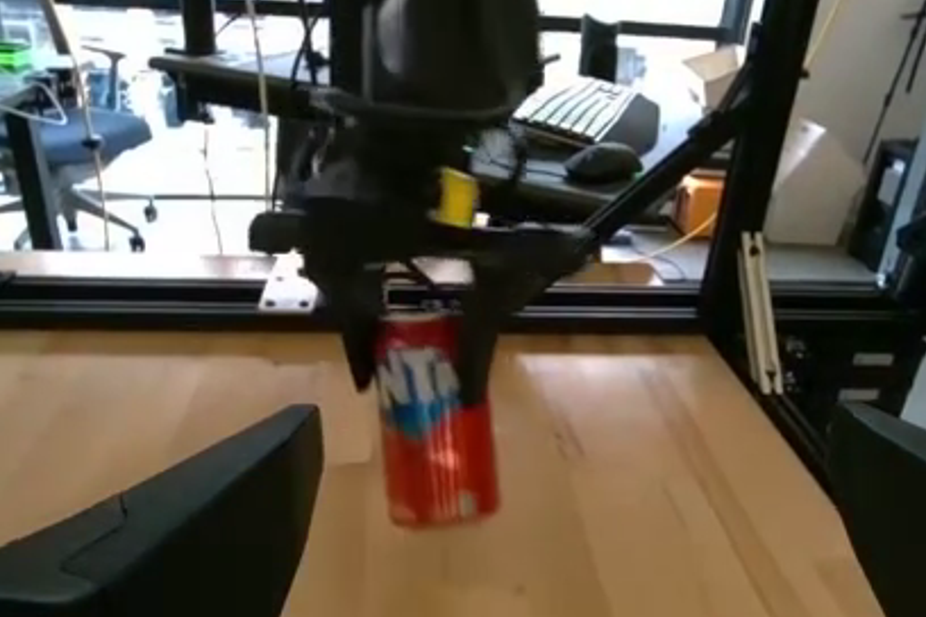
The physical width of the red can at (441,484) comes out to 5.7 centimeters.
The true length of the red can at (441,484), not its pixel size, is 11.5 centimeters.
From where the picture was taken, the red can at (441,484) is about 39.1 centimeters away.
